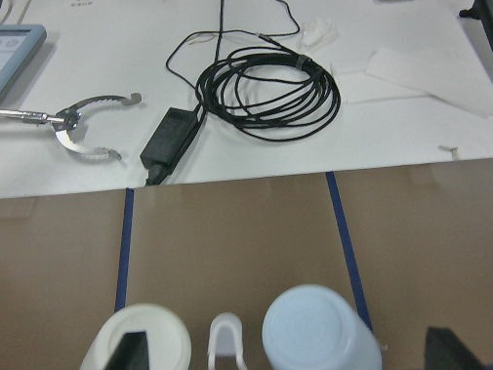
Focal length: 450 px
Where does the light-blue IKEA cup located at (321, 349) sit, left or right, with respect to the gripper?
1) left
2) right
2) right
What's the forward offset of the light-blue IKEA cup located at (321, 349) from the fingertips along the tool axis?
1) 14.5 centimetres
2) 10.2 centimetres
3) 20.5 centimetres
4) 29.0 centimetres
2) 10.2 centimetres
